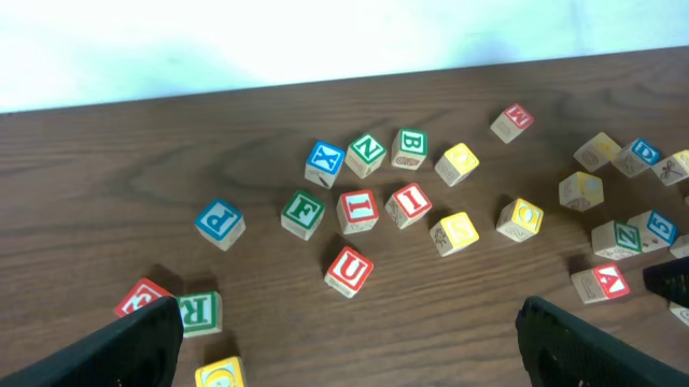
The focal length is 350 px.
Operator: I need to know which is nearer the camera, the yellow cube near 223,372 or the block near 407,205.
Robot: The yellow cube
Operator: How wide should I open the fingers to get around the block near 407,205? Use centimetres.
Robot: 4.1 centimetres
